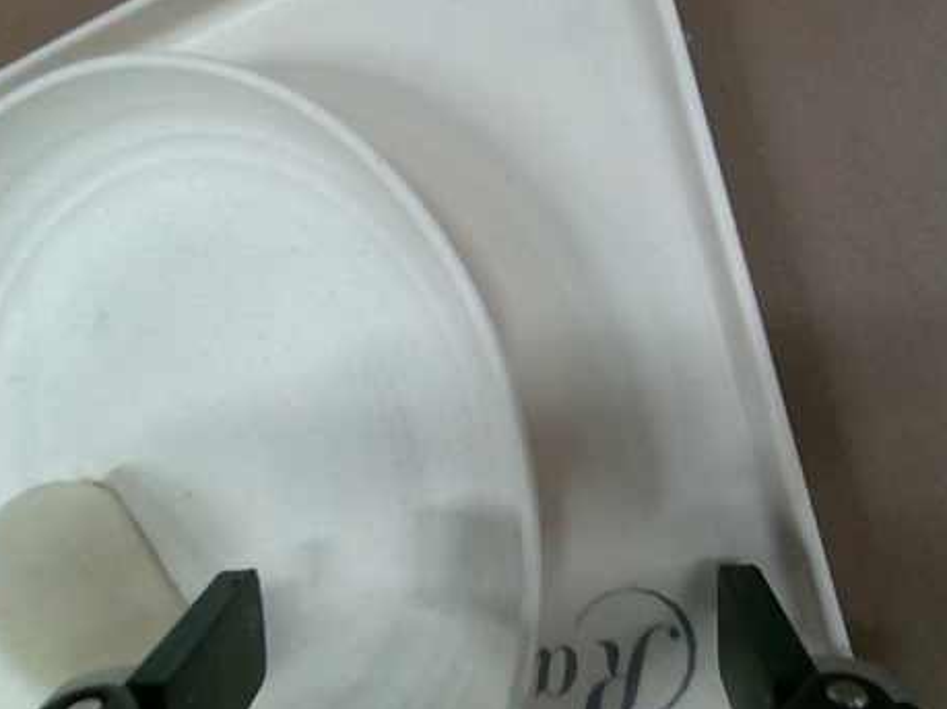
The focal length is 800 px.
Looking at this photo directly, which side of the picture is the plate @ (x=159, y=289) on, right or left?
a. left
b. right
a
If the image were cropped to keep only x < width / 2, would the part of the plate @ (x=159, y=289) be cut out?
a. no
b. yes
a
